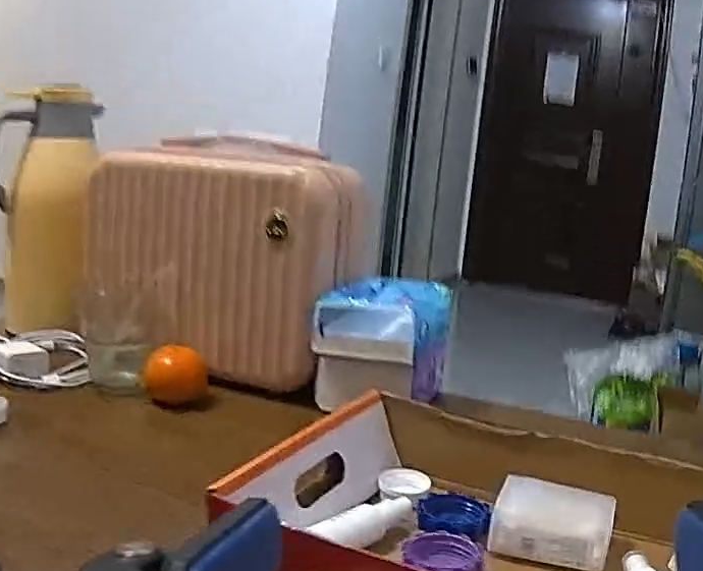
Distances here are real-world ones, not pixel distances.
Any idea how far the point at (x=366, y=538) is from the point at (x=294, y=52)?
9.0 feet
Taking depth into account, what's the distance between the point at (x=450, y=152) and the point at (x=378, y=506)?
14.1 feet
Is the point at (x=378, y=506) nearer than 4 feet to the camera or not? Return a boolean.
true
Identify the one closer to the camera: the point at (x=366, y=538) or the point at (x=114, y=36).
the point at (x=366, y=538)
